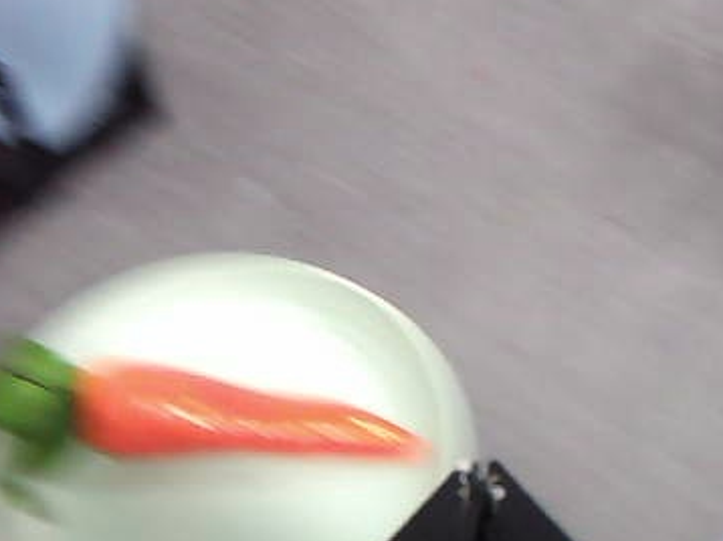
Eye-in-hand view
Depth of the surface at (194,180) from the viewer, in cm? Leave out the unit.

51.9

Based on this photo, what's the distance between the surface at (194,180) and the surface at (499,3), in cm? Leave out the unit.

23.0

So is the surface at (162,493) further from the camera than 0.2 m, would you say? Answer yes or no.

Yes.

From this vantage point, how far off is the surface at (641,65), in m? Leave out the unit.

0.551

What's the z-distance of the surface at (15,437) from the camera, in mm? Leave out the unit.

404

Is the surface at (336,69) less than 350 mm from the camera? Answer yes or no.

No.

